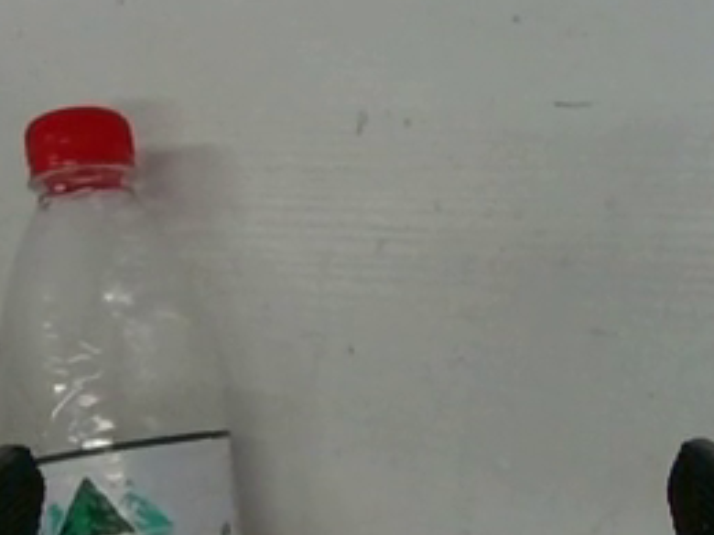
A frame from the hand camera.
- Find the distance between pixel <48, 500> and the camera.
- 27.9 centimetres
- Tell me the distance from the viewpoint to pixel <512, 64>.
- 30.4 centimetres
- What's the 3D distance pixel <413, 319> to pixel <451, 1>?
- 9.2 centimetres
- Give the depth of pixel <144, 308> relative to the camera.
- 30.3 centimetres
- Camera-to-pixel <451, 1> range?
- 31.4 centimetres
